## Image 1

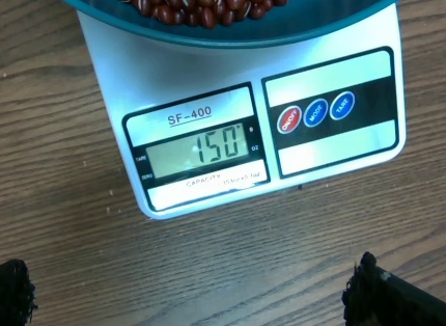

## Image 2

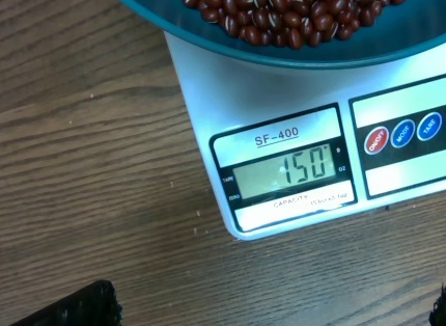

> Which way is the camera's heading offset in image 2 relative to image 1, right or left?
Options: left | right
left
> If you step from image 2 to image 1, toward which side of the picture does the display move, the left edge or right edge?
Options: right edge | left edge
left edge
